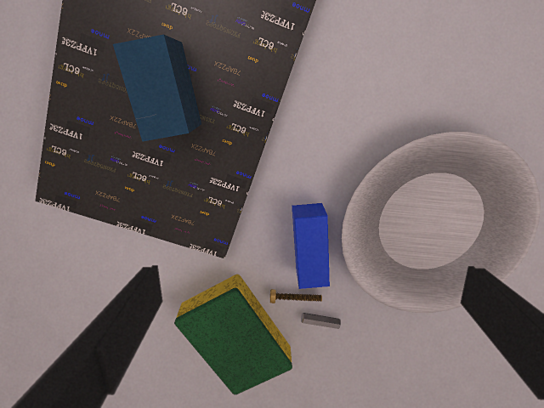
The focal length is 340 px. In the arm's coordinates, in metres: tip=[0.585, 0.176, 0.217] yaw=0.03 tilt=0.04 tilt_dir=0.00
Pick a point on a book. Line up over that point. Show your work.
Book: pixel (177, 170)
Spot straight below the gripper: (284, 166)
Gap right in the image ≈ -0.075 m
Gap up in the image ≈ 0.002 m
Image right, in the arm's axes = (cos(yaw), sin(yaw)) = (cos(0.03), sin(0.03)) = (1.000, 0.030)
Image up, in the arm's axes = (-sin(yaw), cos(yaw)) = (-0.030, 1.000)
Move = gap right * image right + gap up * image up = -0.075 * (1.000, 0.030) + 0.002 * (-0.030, 1.000) = (-0.075, 0.000) m
Goal = tip + move = (0.585, 0.176) + (-0.075, 0.000) = (0.510, 0.176) m
Distance to move = sqrt((-0.075)^2 + 0.000^2) = 0.075 m
Already lined up (within 0.02 m)? 0.075 >= 0.02, so no
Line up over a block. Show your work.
Block: pixel (311, 245)
Spot straight below the gripper: (284, 166)
Gap right in the image ≈ 0.018 m
Gap up in the image ≈ -0.053 m
Image right, in the arm's axes = (cos(yaw), sin(yaw)) = (cos(0.03), sin(0.03)) = (1.000, 0.030)
Image up, in the arm's axes = (-sin(yaw), cos(yaw)) = (-0.030, 1.000)
Move = gap right * image right + gap up * image up = 0.018 * (1.000, 0.030) + (-0.053) * (-0.030, 1.000) = (0.020, -0.052) m
Goal = tip + move = (0.585, 0.176) + (0.020, -0.052) = (0.605, 0.124) m
Distance to move = sqrt(0.020^2 + (-0.052)^2) = 0.056 m
Already lined up (within 0.02 m)? 0.056 >= 0.02, so no
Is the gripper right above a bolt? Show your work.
Bolt: pixel (293, 297)
Spot straight below the gripper: (284, 166)
Gap right in the image ≈ 0.008 m
Gap up in the image ≈ -0.110 m
Image right, in the arm's axes = (cos(yaw), sin(yaw)) = (cos(0.03), sin(0.03)) = (1.000, 0.030)
Image up, in the arm's axes = (-sin(yaw), cos(yaw)) = (-0.030, 1.000)
Move = gap right * image right + gap up * image up = 0.008 * (1.000, 0.030) + (-0.110) * (-0.030, 1.000) = (0.011, -0.110) m
Goal = tip + move = (0.585, 0.176) + (0.011, -0.110) = (0.596, 0.066) m
Distance to move = sqrt(0.011^2 + (-0.110)^2) = 0.111 m
Lined up (within 0.02 m)? 0.111 >= 0.02, so no
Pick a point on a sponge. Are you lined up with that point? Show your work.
Sponge: pixel (235, 335)
Spot straight below the gripper: (284, 166)
Gap right in the image ≈ -0.041 m
Gap up in the image ≈ -0.132 m
Image right, in the arm's axes = (cos(yaw), sin(yaw)) = (cos(0.03), sin(0.03)) = (1.000, 0.030)
Image up, in the arm's axes = (-sin(yaw), cos(yaw)) = (-0.030, 1.000)
Move = gap right * image right + gap up * image up = -0.041 * (1.000, 0.030) + (-0.132) * (-0.030, 1.000) = (-0.037, -0.133) m
Goal = tip + move = (0.585, 0.176) + (-0.037, -0.133) = (0.548, 0.043) m
Distance to move = sqrt((-0.037)^2 + (-0.133)^2) = 0.138 m
Lined up (within 0.02 m)? 0.138 >= 0.02, so no
